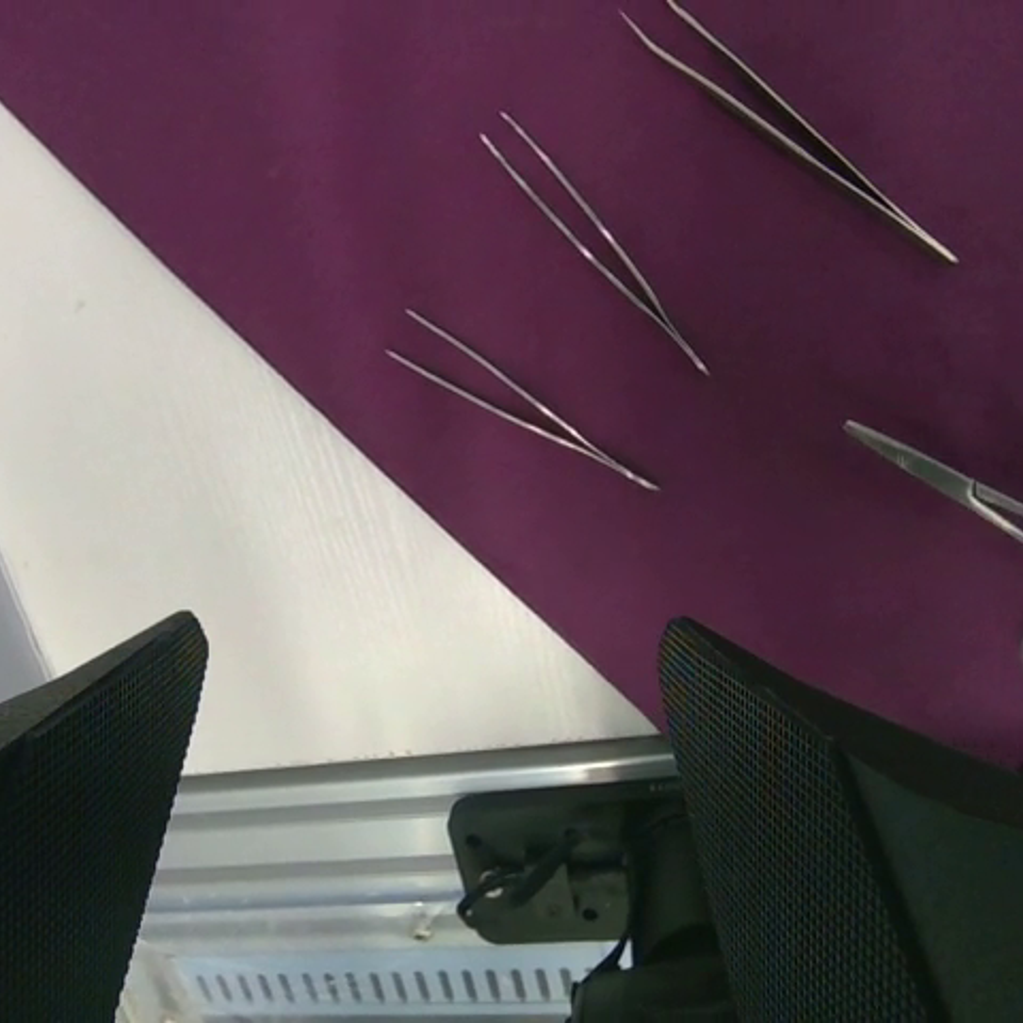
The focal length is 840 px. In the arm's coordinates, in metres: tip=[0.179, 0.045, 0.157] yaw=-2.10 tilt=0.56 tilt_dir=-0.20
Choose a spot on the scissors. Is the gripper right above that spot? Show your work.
Scissors: at (955, 484)
Going straight down, the gripper lands at: (520, 442)
Error right in the image ≈ 0.138 m
Error up in the image ≈ -0.006 m
Image right, in the arm's axes = (cos(yaw), sin(yaw)) = (cos(-2.10), sin(-2.10)) = (-0.505, -0.863)
Image up, in the arm's axes = (-sin(yaw), cos(yaw)) = (0.863, -0.505)
Move = error right · image right + error up · image up = 0.138 · (-0.505, -0.863) + (-0.006) · (0.863, -0.505) = (-0.075, -0.116) m
Target = tip + move = (0.179, 0.045) + (-0.075, -0.116) = (0.104, -0.071) m
Length of the move = √((-0.075)² + (-0.116)²) = 0.138 m
Lined up (within 0.02 m)? 0.138 ≥ 0.02, so no
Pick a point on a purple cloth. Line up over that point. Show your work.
Purple cloth: at (286, 148)
Going straight down, the gripper lands at: (520, 442)
Error right in the image ≈ -0.078 m
Error up in the image ≈ 0.093 m
Image right, in the arm's axes = (cos(yaw), sin(yaw)) = (cos(-2.10), sin(-2.10)) = (-0.505, -0.863)
Image up, in the arm's axes = (-sin(yaw), cos(yaw)) = (0.863, -0.505)
Move = error right · image right + error up · image up = -0.078 · (-0.505, -0.863) + 0.093 · (0.863, -0.505) = (0.120, 0.020) m
Target = tip + move = (0.179, 0.045) + (0.120, 0.020) = (0.299, 0.065) m
Length of the move = √(0.120² + 0.020²) = 0.122 m
Lined up before moving (within 0.02 m)? 0.122 ≥ 0.02, so no
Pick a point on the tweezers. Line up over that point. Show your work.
Tweezers: at (808, 148)
Going straight down, the gripper lands at: (520, 442)
Error right in the image ≈ 0.080 m
Error up in the image ≈ 0.092 m
Image right, in the arm's axes = (cos(yaw), sin(yaw)) = (cos(-2.10), sin(-2.10)) = (-0.505, -0.863)
Image up, in the arm's axes = (-sin(yaw), cos(yaw)) = (0.863, -0.505)
Move = error right · image right + error up · image up = 0.080 · (-0.505, -0.863) + 0.092 · (0.863, -0.505) = (0.039, -0.116) m
Target = tip + move = (0.179, 0.045) + (0.039, -0.116) = (0.218, -0.071) m
Length of the move = √(0.039² + (-0.116)²) = 0.122 m
Lined up before moving (within 0.02 m)? 0.122 ≥ 0.02, so no
